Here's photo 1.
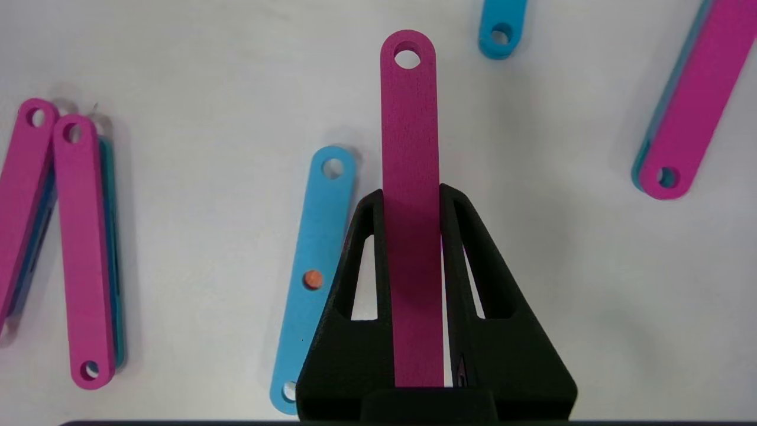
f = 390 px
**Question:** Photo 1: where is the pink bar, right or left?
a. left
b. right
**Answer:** a.

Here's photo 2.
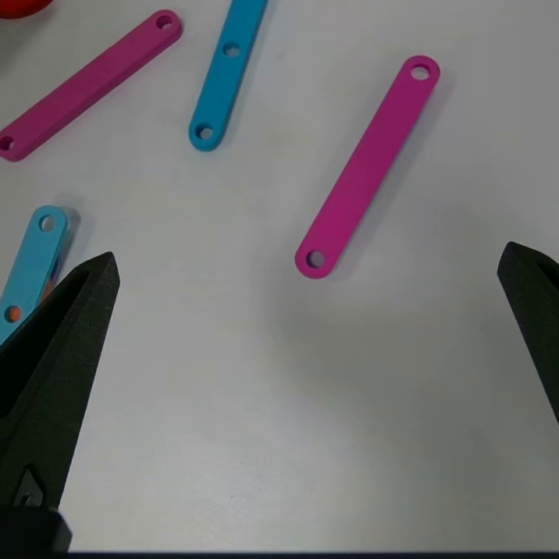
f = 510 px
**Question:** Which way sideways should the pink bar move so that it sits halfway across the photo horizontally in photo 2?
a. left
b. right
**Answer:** a.

